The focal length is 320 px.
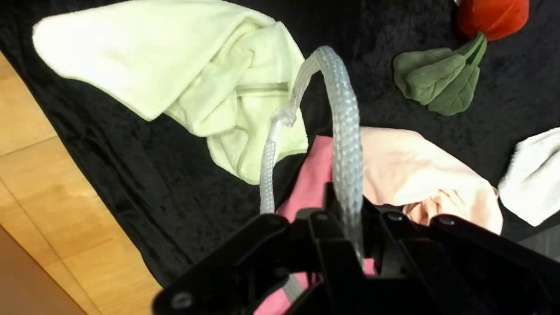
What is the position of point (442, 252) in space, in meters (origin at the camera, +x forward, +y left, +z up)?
(0.098, -0.049, -0.028)

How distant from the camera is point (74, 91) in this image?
37.6 cm

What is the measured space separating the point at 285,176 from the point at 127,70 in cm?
24.3

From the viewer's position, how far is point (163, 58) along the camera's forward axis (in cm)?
37.2

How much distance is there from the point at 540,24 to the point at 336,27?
324mm

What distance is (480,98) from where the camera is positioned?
497 mm

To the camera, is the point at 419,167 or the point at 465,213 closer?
the point at 419,167

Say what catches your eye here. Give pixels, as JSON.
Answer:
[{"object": "rope", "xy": [346, 123]}]

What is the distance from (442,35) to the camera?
454 mm

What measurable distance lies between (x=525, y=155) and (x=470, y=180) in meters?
0.163

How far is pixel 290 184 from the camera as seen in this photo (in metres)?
0.472

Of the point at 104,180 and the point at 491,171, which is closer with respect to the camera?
the point at 104,180

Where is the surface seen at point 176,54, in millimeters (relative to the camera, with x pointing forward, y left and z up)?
(373, 121, 122)

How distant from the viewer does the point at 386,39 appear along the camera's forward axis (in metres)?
0.439

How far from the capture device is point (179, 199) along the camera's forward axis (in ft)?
1.443

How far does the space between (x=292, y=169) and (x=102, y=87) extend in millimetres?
262

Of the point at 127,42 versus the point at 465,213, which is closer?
the point at 127,42

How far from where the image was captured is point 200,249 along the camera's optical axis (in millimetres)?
468
